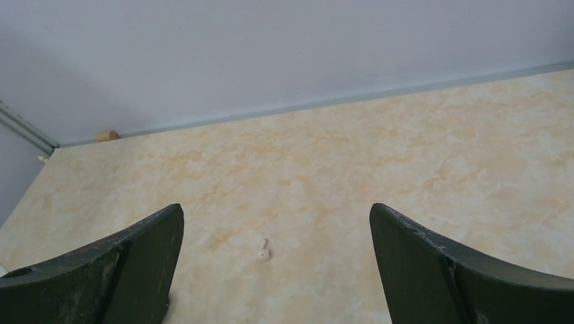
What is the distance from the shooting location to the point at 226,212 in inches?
20.09

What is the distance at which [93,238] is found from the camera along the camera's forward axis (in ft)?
1.88

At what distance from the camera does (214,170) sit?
0.57m

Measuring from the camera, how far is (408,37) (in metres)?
0.49

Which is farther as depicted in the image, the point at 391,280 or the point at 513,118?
the point at 513,118

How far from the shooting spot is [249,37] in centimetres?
53.1

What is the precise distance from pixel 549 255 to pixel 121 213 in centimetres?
63.7

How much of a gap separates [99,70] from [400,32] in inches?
22.15

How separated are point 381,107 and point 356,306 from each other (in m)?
0.32

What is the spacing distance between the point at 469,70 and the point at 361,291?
39.7 cm

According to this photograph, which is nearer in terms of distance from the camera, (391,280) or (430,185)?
(391,280)

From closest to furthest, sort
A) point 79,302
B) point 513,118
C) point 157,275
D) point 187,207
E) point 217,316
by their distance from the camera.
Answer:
point 79,302
point 157,275
point 217,316
point 513,118
point 187,207

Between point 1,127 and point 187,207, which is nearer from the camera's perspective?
point 187,207

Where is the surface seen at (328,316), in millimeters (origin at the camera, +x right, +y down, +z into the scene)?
(48, 179, 368)

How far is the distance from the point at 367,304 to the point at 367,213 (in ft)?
0.38

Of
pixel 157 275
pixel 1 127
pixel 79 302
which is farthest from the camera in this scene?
pixel 1 127

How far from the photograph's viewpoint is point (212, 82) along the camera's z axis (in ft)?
2.03

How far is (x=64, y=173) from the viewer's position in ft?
2.42

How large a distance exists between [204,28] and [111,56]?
20.8cm

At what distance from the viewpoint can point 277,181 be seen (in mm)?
513

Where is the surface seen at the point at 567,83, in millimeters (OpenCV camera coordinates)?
(394, -110, 449)

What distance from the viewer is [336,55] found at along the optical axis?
53.6 cm

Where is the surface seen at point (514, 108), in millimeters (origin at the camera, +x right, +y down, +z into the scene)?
(323, -76, 452)
